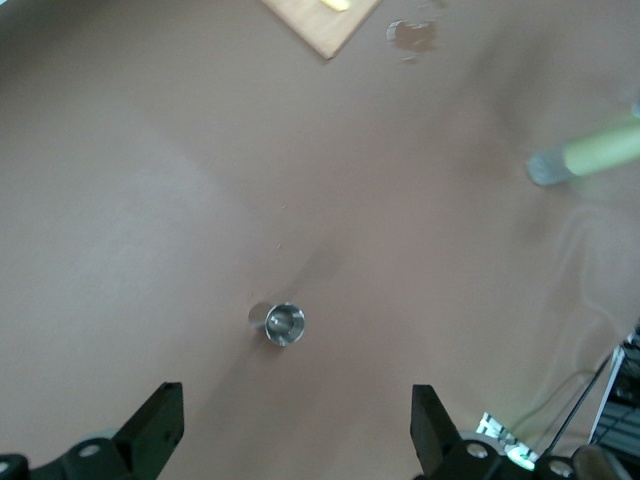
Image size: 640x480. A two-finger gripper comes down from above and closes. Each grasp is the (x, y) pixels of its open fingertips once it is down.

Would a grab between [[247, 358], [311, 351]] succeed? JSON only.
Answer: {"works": false, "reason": "slips"}

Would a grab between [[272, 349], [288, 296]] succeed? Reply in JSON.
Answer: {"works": true}

